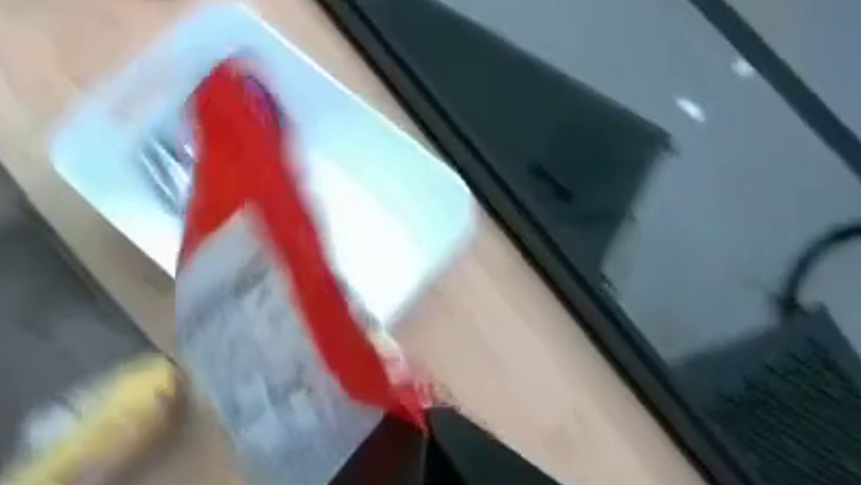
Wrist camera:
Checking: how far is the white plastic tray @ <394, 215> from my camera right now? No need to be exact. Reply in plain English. Seen from the camera, the white plastic tray @ <394, 215> lies at a depth of 44 centimetres.
